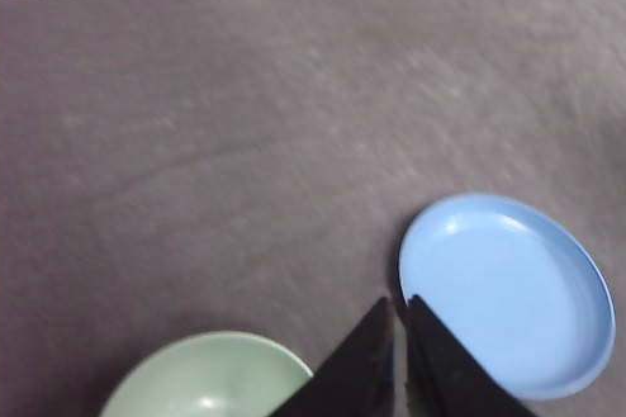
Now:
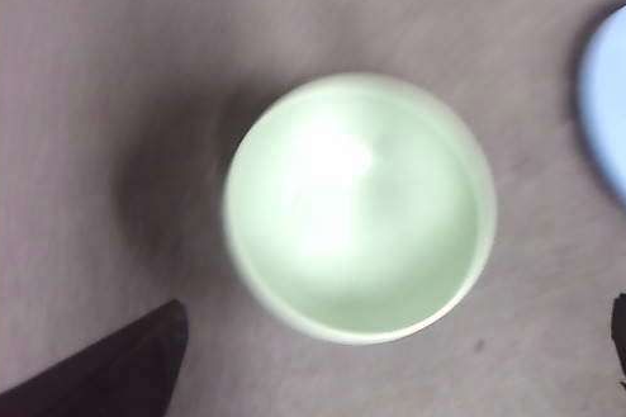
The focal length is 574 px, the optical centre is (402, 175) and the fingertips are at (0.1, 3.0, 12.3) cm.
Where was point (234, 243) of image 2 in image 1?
out of view
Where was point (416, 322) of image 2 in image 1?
out of view
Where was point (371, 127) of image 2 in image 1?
[221, 375]
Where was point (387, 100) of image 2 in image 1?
[231, 351]
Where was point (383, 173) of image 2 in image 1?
[238, 413]
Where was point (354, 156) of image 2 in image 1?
[209, 405]
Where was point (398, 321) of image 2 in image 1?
out of view
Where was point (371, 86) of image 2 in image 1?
[217, 341]
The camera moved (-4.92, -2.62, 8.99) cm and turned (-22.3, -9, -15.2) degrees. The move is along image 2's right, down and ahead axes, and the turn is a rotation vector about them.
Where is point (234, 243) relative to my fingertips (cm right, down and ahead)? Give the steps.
Match in image 1: out of view, so can't triangulate
Depth by eye: about 27.7 cm
Right of the camera = (x - centre x) * depth / focal length = (234 - 402) * 27.7 / 574 = -8.1 cm
Down from the camera = (y - centre y) * depth / focal length = (243 - 175) * 27.7 / 574 = 3.3 cm
Offset = (right, down, depth) - fingertips = (-8.1, 3.3, 27.7) - (0.1, 3.0, 12.3) = (-8.2, 0.3, 15.4) cm
Would closing now pinch that exact spot? no
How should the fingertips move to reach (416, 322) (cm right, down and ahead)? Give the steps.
Match in image 1: out of view, so can't triangulate
Depth by eye: about 28.9 cm
Right of the camera = (x - centre x) * depth / focal length = (416 - 402) * 28.9 / 574 = 0.7 cm
Down from the camera = (y - centre y) * depth / focal length = (322 - 175) * 28.9 / 574 = 7.4 cm
Offset = (right, down, depth) - fingertips = (0.7, 7.4, 28.9) - (0.1, 3.0, 12.3) = (0.6, 4.4, 16.6) cm
Would closing now pinch that exact spot? no
